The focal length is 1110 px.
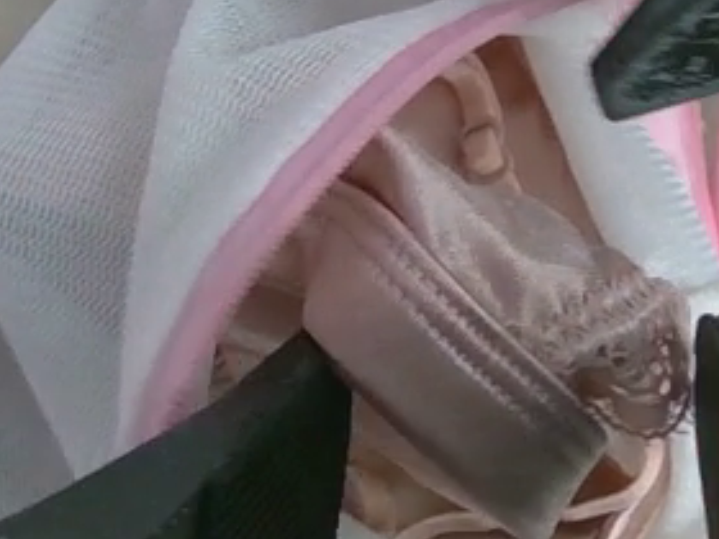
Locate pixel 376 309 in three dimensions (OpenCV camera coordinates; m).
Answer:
(0.002, 0.004, 0.129)

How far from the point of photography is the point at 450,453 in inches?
5.17

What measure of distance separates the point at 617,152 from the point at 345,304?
95 millimetres

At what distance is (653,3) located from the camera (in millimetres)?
144

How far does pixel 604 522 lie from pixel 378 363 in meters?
0.075

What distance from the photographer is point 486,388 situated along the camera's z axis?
5.07 inches

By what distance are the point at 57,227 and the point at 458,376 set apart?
0.058m

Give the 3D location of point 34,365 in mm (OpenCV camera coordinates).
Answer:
(-41, 12, 150)

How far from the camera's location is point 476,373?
12.9 centimetres

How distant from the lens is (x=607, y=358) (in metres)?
0.134

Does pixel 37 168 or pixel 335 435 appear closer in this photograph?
pixel 335 435

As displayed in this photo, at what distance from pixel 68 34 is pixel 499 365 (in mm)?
85

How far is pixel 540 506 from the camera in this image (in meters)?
0.134

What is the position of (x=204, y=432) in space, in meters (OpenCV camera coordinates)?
(-0.013, 0.015, 0.105)

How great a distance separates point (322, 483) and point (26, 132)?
0.221 ft

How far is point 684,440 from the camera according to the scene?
0.195 metres

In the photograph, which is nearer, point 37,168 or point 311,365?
point 311,365

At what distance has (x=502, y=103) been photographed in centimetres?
20.0

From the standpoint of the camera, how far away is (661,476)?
193mm
